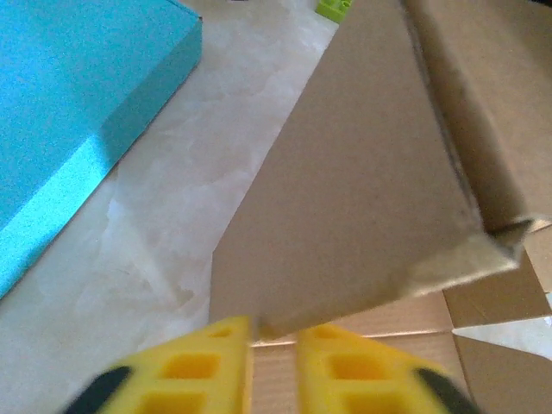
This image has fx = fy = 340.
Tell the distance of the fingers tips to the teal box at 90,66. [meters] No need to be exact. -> About 0.16 m from the teal box.
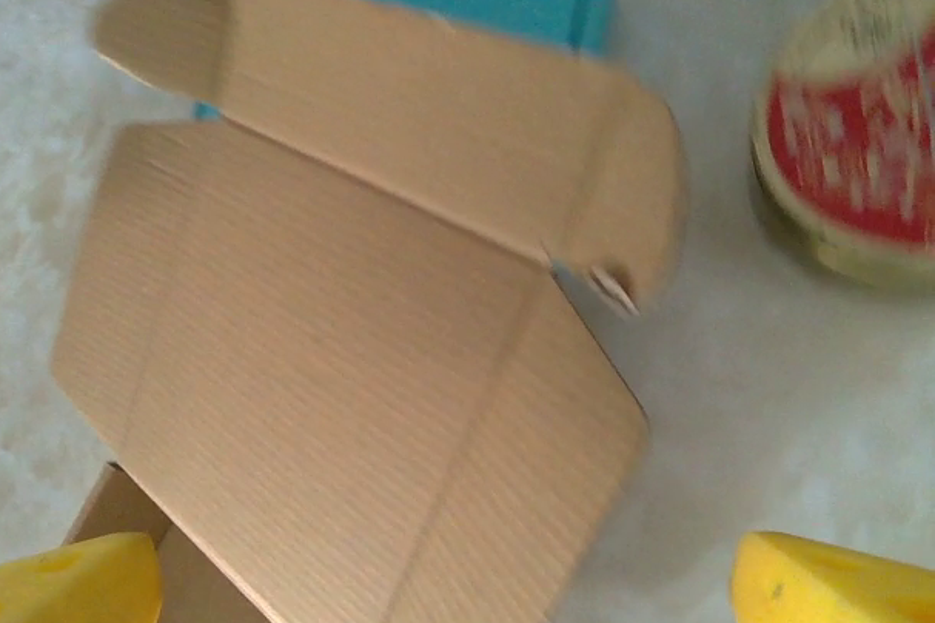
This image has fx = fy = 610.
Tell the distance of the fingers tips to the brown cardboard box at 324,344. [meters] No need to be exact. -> About 0.11 m from the brown cardboard box at 324,344.
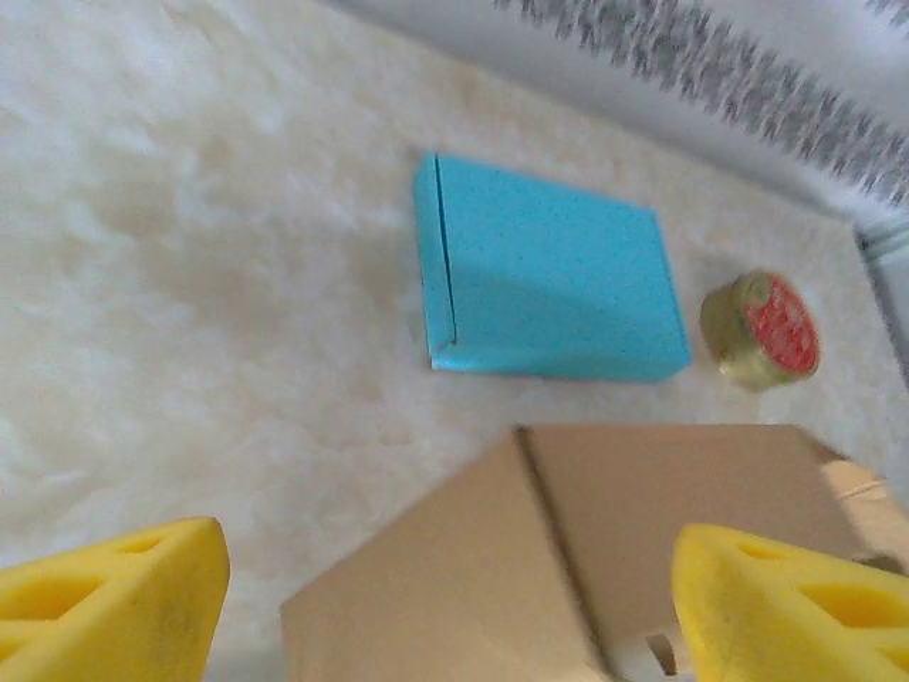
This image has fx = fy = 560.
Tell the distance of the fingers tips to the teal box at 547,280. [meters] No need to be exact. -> About 0.28 m from the teal box at 547,280.
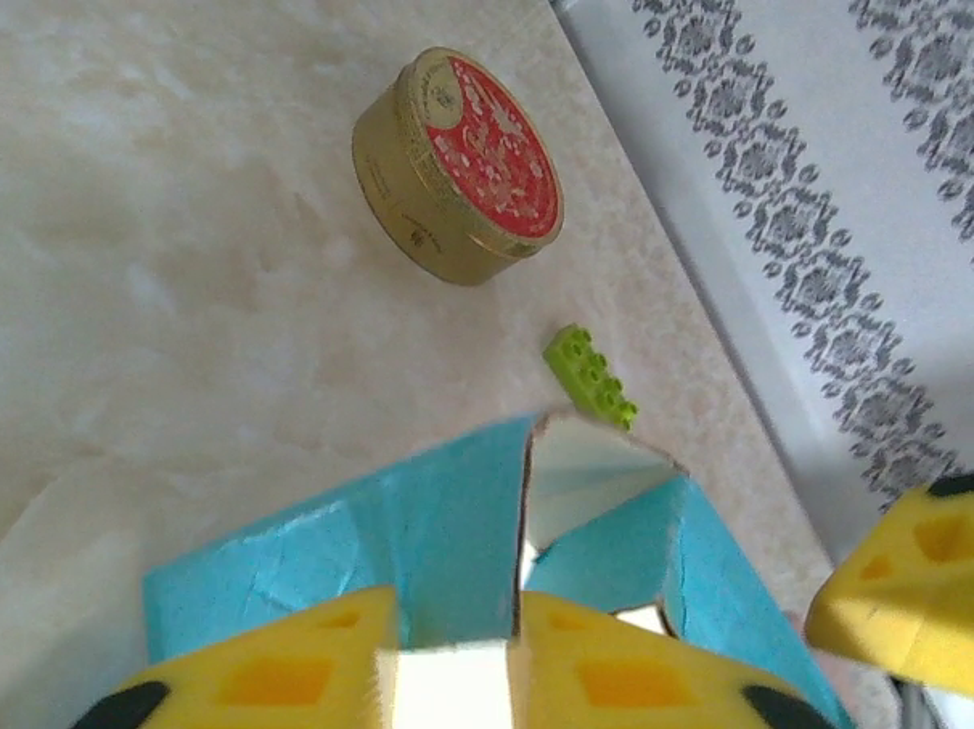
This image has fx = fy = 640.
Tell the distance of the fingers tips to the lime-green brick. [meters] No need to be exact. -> About 0.24 m from the lime-green brick.
